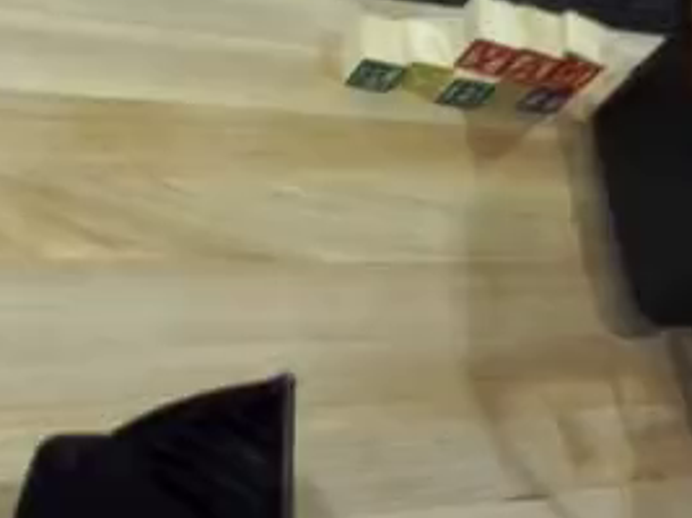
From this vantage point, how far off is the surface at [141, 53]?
52 centimeters
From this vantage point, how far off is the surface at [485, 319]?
55 centimeters
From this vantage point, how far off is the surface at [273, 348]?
48 centimeters
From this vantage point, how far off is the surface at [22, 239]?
45 centimeters
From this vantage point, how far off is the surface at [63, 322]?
44 centimeters
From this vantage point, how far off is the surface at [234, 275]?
49 centimeters
